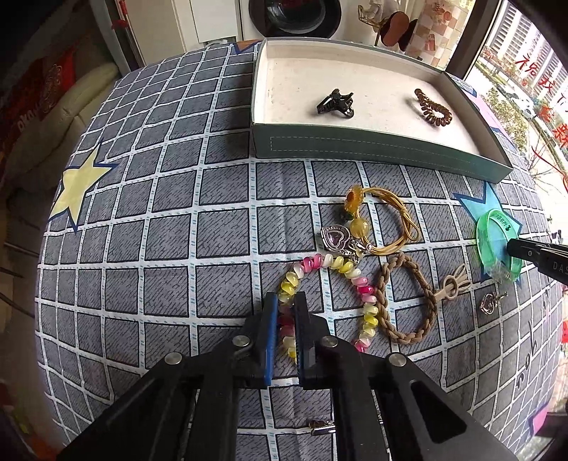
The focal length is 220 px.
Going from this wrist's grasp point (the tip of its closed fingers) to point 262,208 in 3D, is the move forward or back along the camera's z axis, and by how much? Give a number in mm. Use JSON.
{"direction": "forward", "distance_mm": 19}

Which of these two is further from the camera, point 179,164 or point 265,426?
point 179,164

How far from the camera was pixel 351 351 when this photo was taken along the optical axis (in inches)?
2.64

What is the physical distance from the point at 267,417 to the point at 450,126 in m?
0.349

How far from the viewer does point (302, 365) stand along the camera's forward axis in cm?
6.6

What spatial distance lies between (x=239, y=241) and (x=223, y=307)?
44 millimetres

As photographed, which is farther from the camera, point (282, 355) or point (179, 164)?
point (179, 164)

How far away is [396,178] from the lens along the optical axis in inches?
6.37

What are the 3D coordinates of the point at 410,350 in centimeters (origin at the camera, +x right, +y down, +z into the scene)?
(8.4, 7.4, 11.8)

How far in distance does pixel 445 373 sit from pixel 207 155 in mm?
261

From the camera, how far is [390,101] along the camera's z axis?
194 millimetres

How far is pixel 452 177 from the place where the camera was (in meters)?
0.167

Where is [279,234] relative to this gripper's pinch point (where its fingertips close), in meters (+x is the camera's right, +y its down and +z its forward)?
(-0.004, -0.040, 0.013)

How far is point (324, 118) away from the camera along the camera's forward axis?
0.178 m

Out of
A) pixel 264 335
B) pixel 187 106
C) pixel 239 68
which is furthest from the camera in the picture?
pixel 239 68

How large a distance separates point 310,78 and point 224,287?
242 mm

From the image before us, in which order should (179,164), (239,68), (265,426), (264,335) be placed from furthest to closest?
1. (239,68)
2. (179,164)
3. (265,426)
4. (264,335)

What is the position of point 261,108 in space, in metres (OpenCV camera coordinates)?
(-0.023, -0.121, 0.170)

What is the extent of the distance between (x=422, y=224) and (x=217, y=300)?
160 millimetres

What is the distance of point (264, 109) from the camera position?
18.3cm

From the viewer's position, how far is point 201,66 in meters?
0.229

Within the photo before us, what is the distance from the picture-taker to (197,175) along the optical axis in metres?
0.159

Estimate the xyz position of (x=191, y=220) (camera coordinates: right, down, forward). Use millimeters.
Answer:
(-68, -16, 147)

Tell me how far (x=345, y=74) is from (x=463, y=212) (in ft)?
0.700

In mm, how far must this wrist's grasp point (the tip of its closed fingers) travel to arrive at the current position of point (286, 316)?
11

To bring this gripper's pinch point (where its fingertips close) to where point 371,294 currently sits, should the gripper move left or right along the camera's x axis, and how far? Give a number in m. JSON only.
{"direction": "right", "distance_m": 0.054}

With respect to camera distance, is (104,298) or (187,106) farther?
(187,106)
